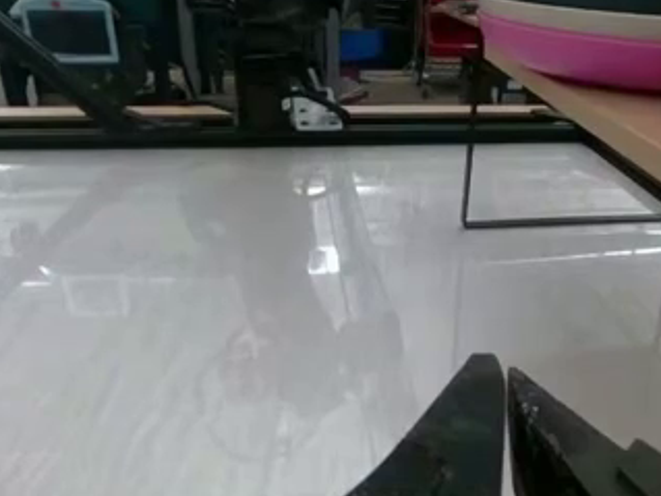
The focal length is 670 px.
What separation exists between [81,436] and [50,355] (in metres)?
0.07

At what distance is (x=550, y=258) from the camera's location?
0.48 m

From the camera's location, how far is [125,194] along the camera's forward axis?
0.59 metres

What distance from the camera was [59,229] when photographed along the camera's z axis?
0.53 m

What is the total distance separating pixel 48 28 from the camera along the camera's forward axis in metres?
2.50

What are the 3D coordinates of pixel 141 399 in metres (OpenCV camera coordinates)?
(-0.093, 0.076, 0.351)

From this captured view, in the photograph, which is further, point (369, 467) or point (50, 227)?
point (50, 227)

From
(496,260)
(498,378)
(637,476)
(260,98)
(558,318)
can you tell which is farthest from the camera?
(260,98)

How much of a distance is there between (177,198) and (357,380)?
11.40 inches

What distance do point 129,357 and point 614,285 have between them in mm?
312

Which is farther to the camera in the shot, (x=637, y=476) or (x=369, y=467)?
(x=369, y=467)

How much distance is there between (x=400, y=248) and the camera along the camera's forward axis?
498 millimetres

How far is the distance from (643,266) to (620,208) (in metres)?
0.11

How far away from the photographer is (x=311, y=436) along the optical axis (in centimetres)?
32.2

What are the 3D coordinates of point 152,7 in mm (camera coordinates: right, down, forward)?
(-631, -869, 2553)

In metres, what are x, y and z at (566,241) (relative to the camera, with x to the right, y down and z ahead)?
(0.184, -0.005, 0.502)

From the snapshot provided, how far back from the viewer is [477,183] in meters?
0.61

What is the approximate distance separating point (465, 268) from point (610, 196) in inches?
8.11

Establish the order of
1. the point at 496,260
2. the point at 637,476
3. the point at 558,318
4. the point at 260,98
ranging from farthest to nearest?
the point at 260,98 → the point at 496,260 → the point at 558,318 → the point at 637,476

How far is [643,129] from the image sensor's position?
0.24 metres

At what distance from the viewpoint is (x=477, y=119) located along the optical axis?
756 mm

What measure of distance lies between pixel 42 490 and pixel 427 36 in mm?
4369
